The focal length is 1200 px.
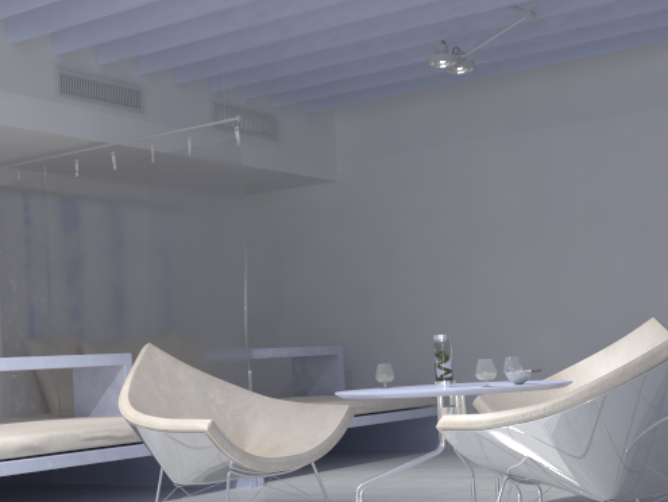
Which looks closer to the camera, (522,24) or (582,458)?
(582,458)

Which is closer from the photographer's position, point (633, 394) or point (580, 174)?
point (633, 394)

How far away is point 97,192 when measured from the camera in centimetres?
699

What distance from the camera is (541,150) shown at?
8.25 metres

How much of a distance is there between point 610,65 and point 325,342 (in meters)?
2.89

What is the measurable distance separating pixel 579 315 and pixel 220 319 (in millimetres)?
2763

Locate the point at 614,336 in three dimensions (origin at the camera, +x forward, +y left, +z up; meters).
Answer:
(7.91, -1.83, -0.56)

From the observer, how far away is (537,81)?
27.2 ft

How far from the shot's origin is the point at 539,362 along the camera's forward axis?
8.18 m

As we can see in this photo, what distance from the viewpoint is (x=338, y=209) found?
9.13 metres

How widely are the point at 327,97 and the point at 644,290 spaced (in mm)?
2601

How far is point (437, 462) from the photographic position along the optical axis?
23.7 feet

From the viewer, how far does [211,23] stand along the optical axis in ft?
21.6

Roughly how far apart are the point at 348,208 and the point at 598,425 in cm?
590

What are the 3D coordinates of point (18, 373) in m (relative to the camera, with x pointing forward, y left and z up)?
(7.29, 1.96, -0.76)

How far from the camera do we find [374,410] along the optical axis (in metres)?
7.33

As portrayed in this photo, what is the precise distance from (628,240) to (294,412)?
12.3ft

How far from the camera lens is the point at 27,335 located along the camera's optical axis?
726 centimetres

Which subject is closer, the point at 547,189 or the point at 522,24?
the point at 522,24

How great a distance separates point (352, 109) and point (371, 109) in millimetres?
165

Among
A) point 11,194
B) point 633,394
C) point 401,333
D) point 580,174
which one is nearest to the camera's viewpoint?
point 633,394

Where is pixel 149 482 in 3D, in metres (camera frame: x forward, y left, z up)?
(6.59, 1.03, -1.29)

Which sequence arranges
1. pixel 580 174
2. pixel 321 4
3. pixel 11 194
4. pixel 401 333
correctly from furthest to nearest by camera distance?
pixel 401 333 → pixel 580 174 → pixel 11 194 → pixel 321 4
